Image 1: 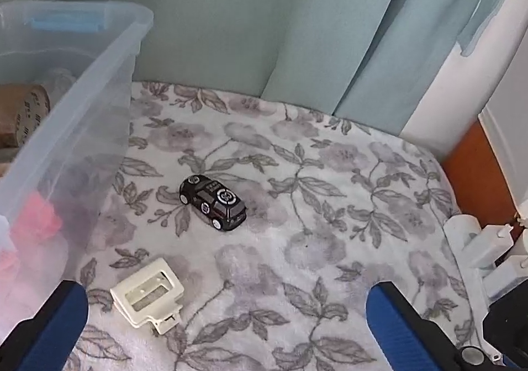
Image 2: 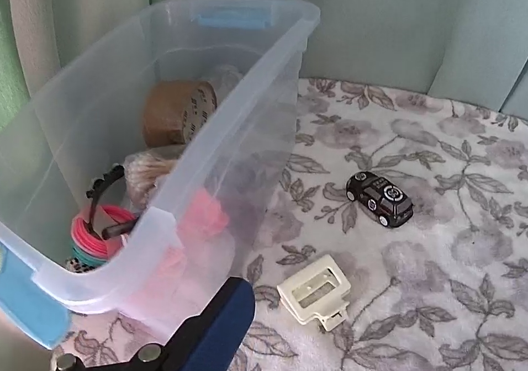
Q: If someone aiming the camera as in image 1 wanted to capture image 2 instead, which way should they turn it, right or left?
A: left
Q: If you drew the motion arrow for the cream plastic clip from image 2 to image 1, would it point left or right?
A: left
